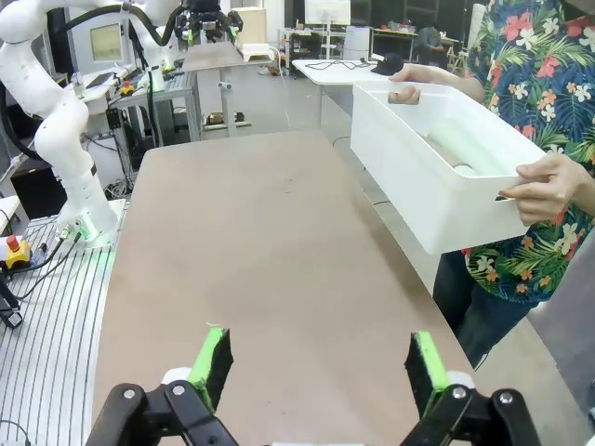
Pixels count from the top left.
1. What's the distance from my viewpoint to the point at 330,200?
80.9 cm
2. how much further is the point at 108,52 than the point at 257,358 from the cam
203.0 cm
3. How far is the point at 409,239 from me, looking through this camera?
203.1 cm
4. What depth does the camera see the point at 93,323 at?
67.9 cm
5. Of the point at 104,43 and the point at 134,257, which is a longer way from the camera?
The point at 104,43
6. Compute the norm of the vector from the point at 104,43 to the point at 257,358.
339.5 cm
